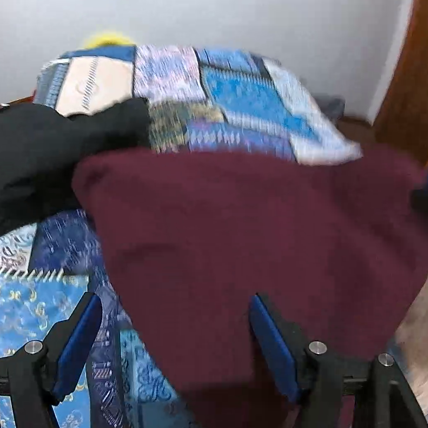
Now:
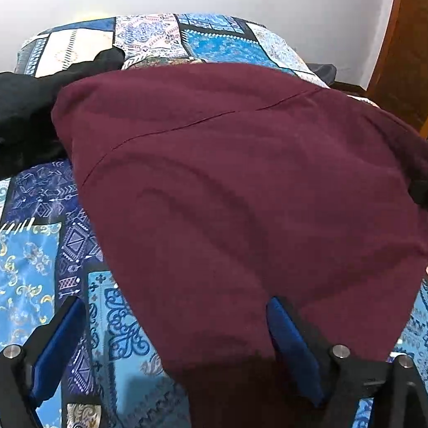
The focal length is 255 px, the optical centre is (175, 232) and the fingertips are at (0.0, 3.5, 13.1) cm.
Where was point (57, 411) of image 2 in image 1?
out of view
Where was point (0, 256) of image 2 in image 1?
[30, 301]
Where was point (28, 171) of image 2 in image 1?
[54, 217]
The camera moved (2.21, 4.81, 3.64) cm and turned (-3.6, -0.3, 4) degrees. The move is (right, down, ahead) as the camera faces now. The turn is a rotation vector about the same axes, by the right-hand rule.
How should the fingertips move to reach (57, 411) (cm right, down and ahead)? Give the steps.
In image 1: out of view, so can't triangulate
Depth: about 13.6 cm
Right of the camera: about -8.6 cm
Down from the camera: about 13.0 cm
Offset = (right, down, depth) - fingertips = (-8.6, 13.0, 13.6) - (0.0, 3.5, 13.1) = (-8.6, 9.5, 0.5) cm
Between the fingers? no
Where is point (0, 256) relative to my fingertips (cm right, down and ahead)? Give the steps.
In image 1: (30, 301)
Lens distortion: too large to triangulate
Depth: about 21.2 cm
Right of the camera: about -17.7 cm
Down from the camera: about 2.4 cm
Offset = (right, down, depth) - fingertips = (-17.7, 2.4, 21.2) - (0.0, 3.5, 13.1) = (-17.7, -1.1, 8.1) cm
Between the fingers? no
